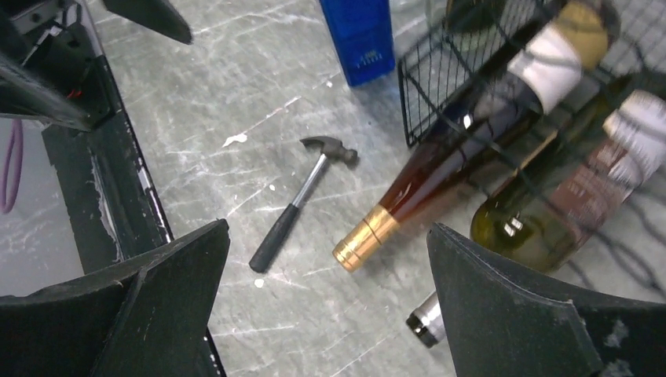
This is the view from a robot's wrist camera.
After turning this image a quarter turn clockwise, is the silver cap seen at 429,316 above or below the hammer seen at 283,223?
Below.
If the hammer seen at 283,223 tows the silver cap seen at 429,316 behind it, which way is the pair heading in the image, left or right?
Left.
